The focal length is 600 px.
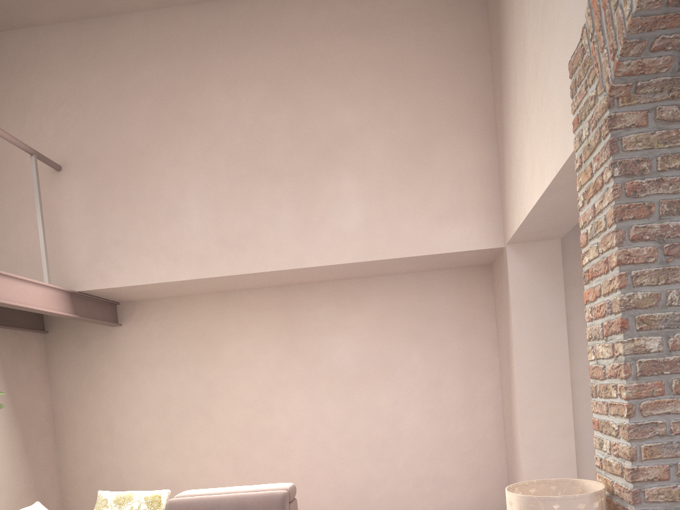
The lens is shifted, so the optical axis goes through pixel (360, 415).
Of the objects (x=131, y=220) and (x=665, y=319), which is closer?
(x=665, y=319)

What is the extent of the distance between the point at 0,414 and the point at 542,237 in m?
4.35

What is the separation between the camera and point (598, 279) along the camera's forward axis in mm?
2372

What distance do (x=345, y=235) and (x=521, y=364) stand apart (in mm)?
1620

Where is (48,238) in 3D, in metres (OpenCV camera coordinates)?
(-2.43, -1.38, 4.69)

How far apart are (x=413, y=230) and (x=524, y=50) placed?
141cm

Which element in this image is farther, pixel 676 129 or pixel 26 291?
pixel 26 291

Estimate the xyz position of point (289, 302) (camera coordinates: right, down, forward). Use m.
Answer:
(-0.62, -0.99, 5.25)

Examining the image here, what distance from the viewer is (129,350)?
17.7 feet

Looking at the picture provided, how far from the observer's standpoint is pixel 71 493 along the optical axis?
18.1 ft

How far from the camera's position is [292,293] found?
207 inches

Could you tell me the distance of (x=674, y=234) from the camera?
2113mm

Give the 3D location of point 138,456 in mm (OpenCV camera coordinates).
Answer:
(-2006, 368, 5439)

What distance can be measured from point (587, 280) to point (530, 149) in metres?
1.26

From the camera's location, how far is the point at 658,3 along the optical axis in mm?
1799

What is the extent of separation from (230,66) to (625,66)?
344cm

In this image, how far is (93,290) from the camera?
15.5 ft

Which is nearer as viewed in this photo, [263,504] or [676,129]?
[676,129]

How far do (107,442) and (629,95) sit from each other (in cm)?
485

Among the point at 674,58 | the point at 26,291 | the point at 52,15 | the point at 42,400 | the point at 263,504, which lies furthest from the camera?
the point at 42,400

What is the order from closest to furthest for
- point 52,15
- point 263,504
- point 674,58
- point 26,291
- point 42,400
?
1. point 674,58
2. point 263,504
3. point 26,291
4. point 52,15
5. point 42,400

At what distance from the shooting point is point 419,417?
522cm

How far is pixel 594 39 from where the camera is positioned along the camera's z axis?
2.18 m
